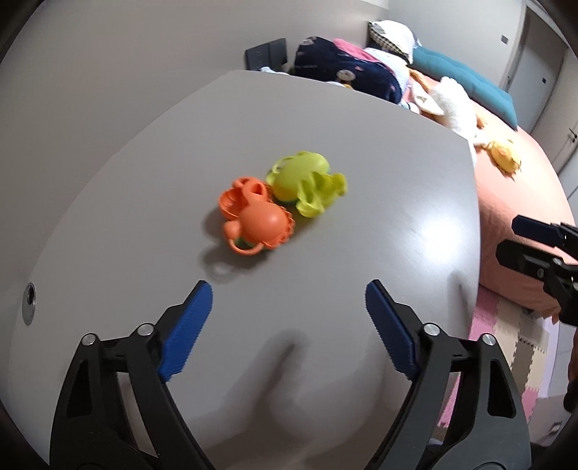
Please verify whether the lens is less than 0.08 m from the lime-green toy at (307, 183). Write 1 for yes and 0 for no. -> 0
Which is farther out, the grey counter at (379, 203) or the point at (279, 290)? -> The grey counter at (379, 203) is the more distant one.
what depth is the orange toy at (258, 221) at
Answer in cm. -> Close to 16 cm.
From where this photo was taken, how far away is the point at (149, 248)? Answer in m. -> That's 0.18 m.
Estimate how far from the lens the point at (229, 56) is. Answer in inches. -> 14 in or so.
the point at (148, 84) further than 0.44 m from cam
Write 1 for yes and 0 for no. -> 0
